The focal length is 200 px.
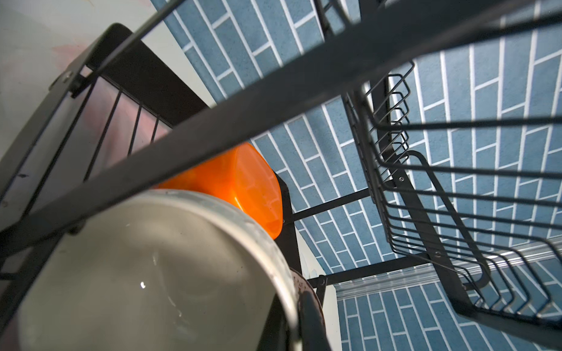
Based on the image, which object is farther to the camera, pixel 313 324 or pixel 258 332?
pixel 258 332

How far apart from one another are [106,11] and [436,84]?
18.90 inches

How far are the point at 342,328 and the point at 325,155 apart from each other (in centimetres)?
53.2

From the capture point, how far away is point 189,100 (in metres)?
0.21

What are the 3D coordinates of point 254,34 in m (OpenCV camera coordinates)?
(-0.043, -0.222, 0.358)

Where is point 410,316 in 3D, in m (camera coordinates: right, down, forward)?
(0.372, 0.378, 0.554)

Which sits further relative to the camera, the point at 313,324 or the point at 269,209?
the point at 269,209

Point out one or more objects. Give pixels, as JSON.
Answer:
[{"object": "cream bowl", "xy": [150, 272]}]

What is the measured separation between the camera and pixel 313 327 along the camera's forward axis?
0.218 feet

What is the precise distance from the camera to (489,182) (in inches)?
17.18

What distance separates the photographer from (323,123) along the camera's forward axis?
41.6 centimetres

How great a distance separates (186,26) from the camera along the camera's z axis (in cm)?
36.7

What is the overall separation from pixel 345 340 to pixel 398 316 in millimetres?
170

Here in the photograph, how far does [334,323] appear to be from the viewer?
0.53 meters

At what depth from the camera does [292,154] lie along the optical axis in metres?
0.46

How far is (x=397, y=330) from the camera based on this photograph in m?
0.55

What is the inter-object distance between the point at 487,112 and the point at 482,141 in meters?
0.06

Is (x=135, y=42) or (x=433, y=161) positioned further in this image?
(x=433, y=161)
